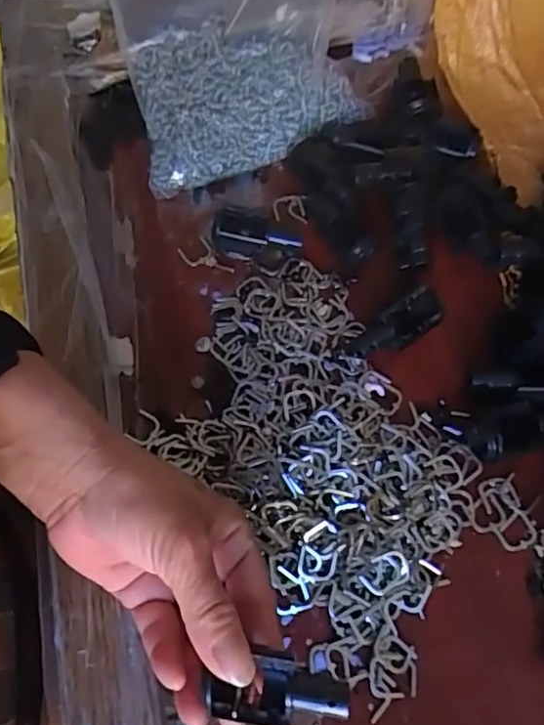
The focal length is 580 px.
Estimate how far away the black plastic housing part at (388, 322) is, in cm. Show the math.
Edge pixels: (348, 356), (437, 295)
Real size ≈ 6.0 cm
Size in the image = √((437 - 348)² + (356 - 295)²) = 108 px
Depth = focal length × real size / size in the image = 580 × 6.0 / 108 = 32.2 cm
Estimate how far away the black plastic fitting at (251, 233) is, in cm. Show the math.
Edge pixels: (212, 228), (302, 246)
Real size ≈ 5.6 cm
Size in the image = √((302 - 212)² + (246 - 228)²) = 92 px
Depth = focal length × real size / size in the image = 580 × 5.6 / 92 = 35.3 cm
